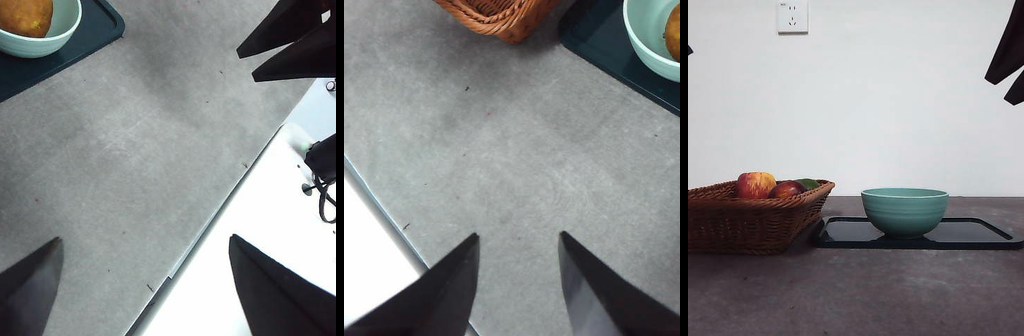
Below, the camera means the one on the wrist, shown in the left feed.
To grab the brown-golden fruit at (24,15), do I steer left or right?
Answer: Left
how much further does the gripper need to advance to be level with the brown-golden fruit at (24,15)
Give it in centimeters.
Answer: 25.8 centimeters
